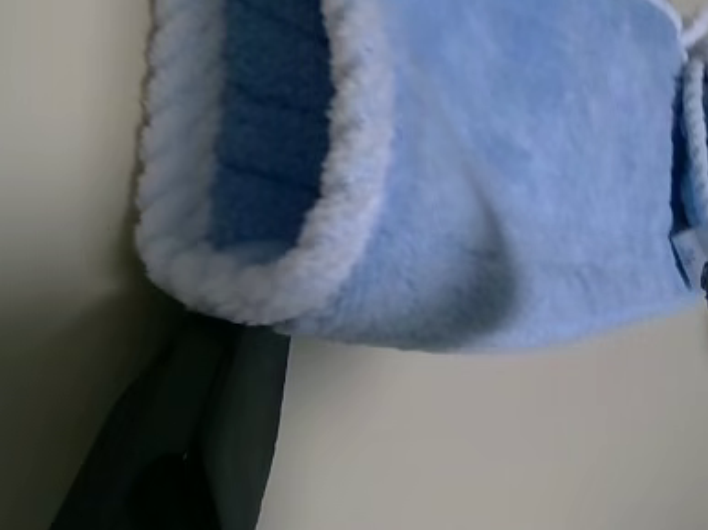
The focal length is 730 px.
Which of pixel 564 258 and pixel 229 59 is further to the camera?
pixel 564 258

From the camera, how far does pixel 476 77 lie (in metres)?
0.144

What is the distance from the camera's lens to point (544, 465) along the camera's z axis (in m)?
0.241

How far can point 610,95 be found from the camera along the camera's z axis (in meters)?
0.194

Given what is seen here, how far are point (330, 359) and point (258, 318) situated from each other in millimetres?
59

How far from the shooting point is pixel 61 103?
0.104m

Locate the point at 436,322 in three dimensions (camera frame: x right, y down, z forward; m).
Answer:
(0.014, 0.010, 0.124)

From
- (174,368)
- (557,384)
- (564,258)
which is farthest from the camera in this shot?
(557,384)

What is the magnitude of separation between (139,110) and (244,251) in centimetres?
2.9

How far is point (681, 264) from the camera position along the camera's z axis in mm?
244

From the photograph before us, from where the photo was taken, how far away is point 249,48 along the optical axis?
110 millimetres

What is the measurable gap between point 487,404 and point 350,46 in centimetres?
13.8

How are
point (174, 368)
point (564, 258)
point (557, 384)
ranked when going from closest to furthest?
point (174, 368) → point (564, 258) → point (557, 384)

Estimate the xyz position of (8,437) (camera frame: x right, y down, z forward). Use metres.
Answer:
(-0.046, 0.023, 0.104)

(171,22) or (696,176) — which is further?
(696,176)

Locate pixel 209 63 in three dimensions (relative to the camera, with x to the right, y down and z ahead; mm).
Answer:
(-21, -30, 109)

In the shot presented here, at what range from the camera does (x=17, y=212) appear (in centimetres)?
10.2

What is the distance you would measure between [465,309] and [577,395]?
0.470 ft

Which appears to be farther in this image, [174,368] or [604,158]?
[604,158]

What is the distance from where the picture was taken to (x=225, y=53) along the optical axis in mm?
109

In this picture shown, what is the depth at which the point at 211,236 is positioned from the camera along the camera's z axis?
0.107 metres

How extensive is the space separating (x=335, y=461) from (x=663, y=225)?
14.2cm

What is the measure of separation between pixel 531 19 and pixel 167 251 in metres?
0.101
